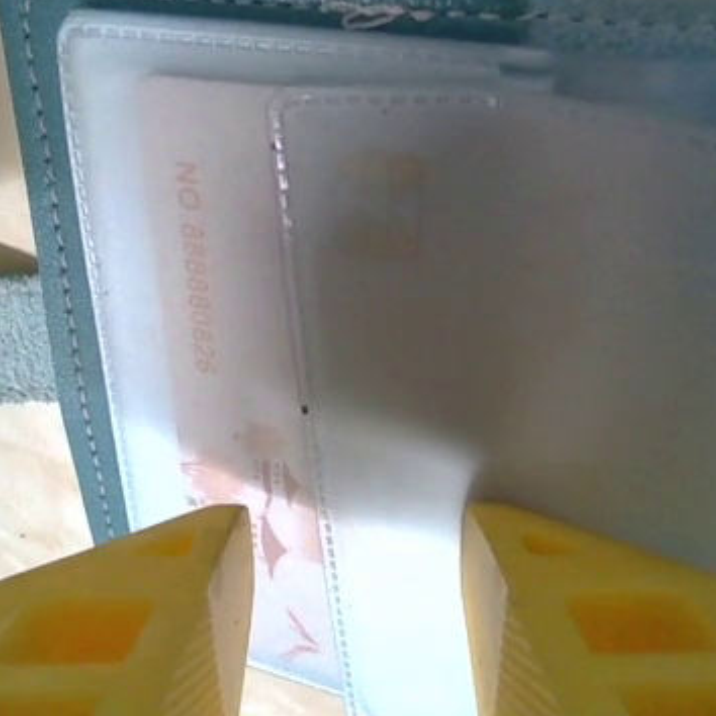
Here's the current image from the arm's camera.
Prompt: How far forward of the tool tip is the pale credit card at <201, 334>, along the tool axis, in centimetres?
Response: The pale credit card at <201, 334> is 1.5 cm ahead.

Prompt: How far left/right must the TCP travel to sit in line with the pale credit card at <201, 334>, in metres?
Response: Around 0.019 m to the left.

